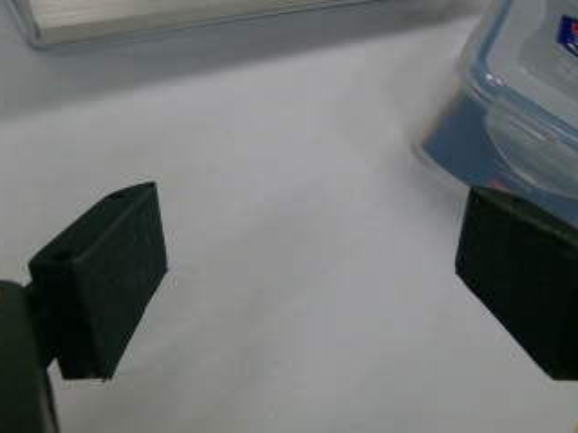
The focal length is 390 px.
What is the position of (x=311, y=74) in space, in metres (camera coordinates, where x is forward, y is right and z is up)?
(0.264, 0.015, 0.096)

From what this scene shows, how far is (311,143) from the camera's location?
0.232m

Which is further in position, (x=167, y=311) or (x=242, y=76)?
(x=242, y=76)

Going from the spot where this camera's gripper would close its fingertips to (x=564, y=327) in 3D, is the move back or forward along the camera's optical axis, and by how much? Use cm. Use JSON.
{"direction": "back", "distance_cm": 3.2}

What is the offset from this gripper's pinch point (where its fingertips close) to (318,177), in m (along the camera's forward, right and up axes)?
(0.112, 0.013, 0.017)

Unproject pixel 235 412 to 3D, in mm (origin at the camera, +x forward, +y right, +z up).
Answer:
(147, -20, -74)

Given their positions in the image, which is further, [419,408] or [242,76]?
[242,76]

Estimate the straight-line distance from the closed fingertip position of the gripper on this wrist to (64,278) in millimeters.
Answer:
61

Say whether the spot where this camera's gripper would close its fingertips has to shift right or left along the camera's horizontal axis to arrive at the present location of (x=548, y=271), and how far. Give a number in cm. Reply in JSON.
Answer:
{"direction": "right", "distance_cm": 4.9}

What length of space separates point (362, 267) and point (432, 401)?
0.219 feet

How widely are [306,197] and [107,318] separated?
0.144 metres

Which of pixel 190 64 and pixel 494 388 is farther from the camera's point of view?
pixel 190 64

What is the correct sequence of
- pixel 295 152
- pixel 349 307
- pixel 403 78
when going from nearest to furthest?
1. pixel 349 307
2. pixel 295 152
3. pixel 403 78

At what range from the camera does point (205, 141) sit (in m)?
0.208

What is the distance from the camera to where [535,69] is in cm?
20.8

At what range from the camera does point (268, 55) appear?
262 mm

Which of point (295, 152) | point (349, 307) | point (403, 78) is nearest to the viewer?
point (349, 307)

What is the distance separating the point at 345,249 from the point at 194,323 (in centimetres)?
8.4

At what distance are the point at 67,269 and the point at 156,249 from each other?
0.029 m

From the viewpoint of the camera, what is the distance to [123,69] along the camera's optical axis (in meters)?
0.217

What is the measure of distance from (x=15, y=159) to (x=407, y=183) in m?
0.205

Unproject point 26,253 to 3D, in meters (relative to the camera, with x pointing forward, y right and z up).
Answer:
(0.153, -0.104, -0.015)

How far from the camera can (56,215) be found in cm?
16.4

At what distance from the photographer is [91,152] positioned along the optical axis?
0.605 ft

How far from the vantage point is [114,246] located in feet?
0.259

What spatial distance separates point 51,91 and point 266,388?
177mm

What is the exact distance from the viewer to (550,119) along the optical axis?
0.190 metres
